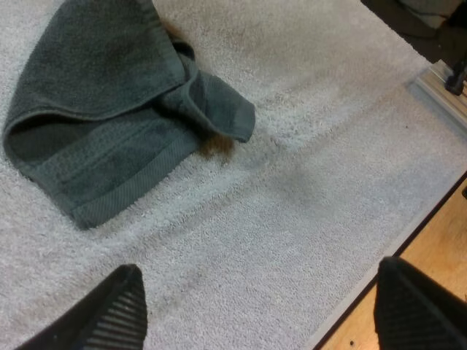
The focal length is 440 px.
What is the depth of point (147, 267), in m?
0.338
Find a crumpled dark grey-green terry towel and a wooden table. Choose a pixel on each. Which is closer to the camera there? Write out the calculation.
Crumpled dark grey-green terry towel: at (95, 109), depth ≈ 38.4 cm
Wooden table: at (438, 256), depth ≈ 44.3 cm
Depths: 38.4 < 44.3
Closer: crumpled dark grey-green terry towel
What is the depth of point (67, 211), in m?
0.339
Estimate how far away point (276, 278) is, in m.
0.370
